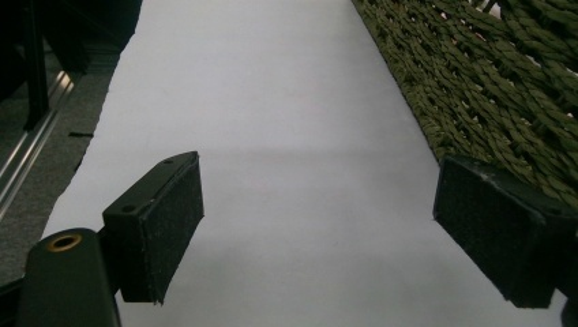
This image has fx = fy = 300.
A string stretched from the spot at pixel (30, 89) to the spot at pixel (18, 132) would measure 21 cm.
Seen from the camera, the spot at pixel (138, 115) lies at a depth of 21 cm.
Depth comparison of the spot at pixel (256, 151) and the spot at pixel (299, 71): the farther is the spot at pixel (299, 71).
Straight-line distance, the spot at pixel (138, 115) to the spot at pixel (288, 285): 15 cm.
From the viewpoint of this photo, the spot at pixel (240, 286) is 14 cm away.
